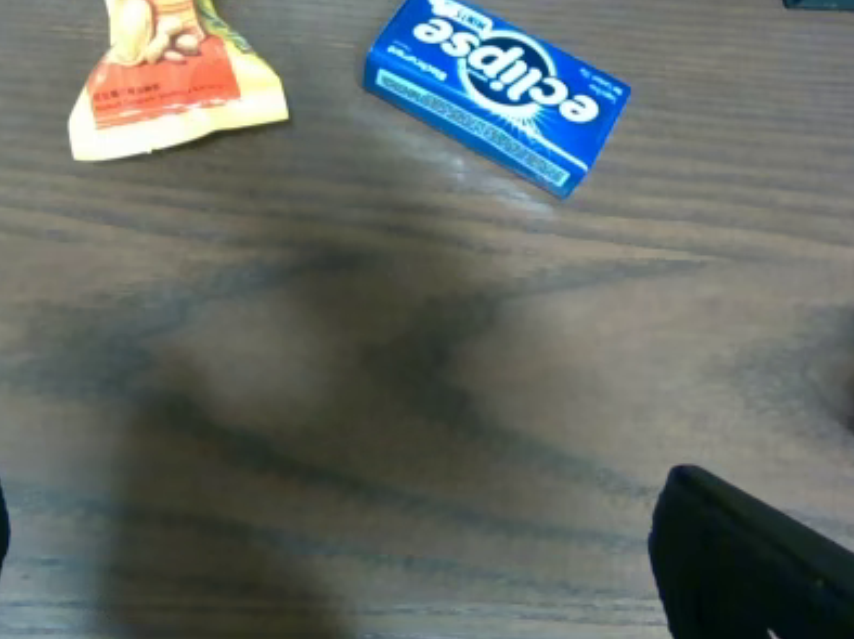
The sideways correction needed to align the end effector with the yellow-orange snack packet is 4.2 centimeters left.
The sideways correction needed to align the end effector with the blue Eclipse gum box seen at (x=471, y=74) is 4.5 centimeters right.
Measured from the camera, the yellow-orange snack packet is 21.0 centimeters away.
The blue Eclipse gum box lies at roughly 21.5 centimeters from the camera.
